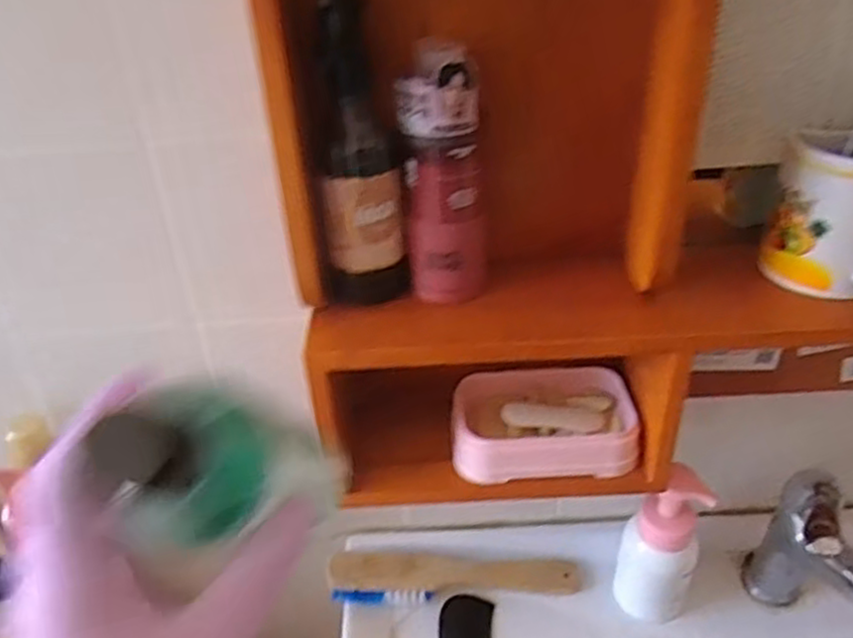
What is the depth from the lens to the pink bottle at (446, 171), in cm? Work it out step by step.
Edge pixels: (433, 38), (448, 302)
Real size parallel to the image plane ≈ 17.2 cm
Size in pixels = √((448 - 433)² + (302 - 38)²) = 264 px
Focal length ≈ 720 px
Distance = focal length · real size / size in pixels = 720 · 17.2 / 264 = 46.9 cm
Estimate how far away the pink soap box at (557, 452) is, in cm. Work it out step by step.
Edge pixels: (451, 432), (639, 421)
Real size parallel to the image plane ≈ 14.6 cm
Size in pixels = √((639 - 451)² + (432 - 421)²) = 188 px
Distance = focal length · real size / size in pixels = 720 · 14.6 / 188 = 55.9 cm
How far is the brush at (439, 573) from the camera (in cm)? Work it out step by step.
Edge pixels: (328, 578), (580, 567)
Real size parallel to the image plane ≈ 23.7 cm
Size in pixels = √((580 - 328)² + (578 - 567)²) = 252 px
Distance = focal length · real size / size in pixels = 720 · 23.7 / 252 = 67.7 cm
